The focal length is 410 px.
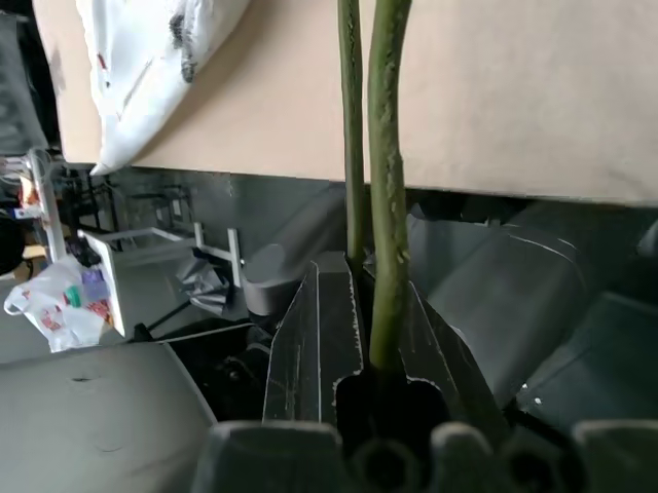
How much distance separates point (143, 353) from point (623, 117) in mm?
327

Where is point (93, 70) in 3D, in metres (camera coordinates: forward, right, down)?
(0.352, -0.201, -0.151)

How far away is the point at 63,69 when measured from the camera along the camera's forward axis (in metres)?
0.486

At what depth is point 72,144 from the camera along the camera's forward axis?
54.0cm

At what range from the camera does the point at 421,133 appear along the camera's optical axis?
12.7 cm

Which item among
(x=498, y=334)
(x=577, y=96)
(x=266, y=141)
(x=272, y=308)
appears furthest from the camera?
(x=272, y=308)

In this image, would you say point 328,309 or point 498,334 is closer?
point 328,309

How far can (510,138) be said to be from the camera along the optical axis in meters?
0.107

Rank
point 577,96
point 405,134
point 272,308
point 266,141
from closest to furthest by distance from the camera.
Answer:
point 577,96 < point 405,134 < point 266,141 < point 272,308

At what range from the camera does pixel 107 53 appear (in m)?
0.311

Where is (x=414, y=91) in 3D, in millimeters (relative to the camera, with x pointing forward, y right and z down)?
(125, 28, -47)

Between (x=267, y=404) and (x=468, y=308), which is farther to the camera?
(x=468, y=308)

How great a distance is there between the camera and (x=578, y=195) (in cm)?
9.8

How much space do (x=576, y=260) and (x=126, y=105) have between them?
0.345 m

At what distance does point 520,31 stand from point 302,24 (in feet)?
0.286

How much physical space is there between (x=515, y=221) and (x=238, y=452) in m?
0.342

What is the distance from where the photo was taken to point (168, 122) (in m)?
0.271

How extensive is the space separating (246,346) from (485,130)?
12.39 inches

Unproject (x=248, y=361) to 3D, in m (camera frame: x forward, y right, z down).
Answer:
(0.353, -0.065, 0.102)

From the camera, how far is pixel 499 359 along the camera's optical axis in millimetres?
262

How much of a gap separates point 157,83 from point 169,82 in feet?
0.057

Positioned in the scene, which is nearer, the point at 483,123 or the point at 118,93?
the point at 483,123

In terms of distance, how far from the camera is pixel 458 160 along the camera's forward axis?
11.9 centimetres
